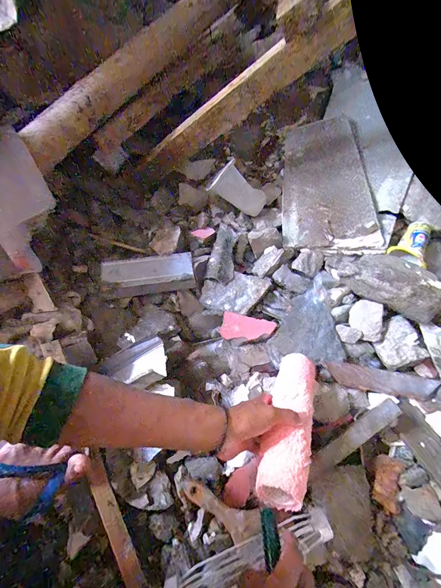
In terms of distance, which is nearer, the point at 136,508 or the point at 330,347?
the point at 136,508

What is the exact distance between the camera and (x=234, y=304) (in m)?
0.581

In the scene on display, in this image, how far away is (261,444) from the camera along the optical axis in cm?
36.6

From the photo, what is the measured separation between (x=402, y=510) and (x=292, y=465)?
0.271 m

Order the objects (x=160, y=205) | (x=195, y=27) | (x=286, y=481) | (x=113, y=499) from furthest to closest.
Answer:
(x=160, y=205)
(x=195, y=27)
(x=113, y=499)
(x=286, y=481)

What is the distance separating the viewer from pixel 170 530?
0.415 meters

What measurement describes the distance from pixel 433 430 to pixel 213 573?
428 mm

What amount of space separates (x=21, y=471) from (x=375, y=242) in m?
0.722

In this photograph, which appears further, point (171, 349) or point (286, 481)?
point (171, 349)

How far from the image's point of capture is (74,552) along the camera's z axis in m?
0.386

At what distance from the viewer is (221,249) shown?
62.4cm

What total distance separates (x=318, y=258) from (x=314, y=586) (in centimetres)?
56.2

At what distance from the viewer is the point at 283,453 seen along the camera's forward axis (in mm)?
346

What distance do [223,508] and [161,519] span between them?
98 mm

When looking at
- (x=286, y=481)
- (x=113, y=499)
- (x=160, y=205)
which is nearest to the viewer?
(x=286, y=481)

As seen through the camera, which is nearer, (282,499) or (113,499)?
(282,499)

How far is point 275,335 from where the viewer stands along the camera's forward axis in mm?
557

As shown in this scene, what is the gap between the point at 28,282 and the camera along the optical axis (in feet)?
1.737

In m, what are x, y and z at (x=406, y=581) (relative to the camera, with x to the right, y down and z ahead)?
(0.278, 0.430, 0.407)

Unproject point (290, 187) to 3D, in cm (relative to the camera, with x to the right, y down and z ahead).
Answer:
(17.8, -27.0, 69.1)

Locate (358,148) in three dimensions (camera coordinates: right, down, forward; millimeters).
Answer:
(344, -363, 678)

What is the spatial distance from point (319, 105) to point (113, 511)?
3.657ft

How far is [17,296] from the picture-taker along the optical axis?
51.8 cm
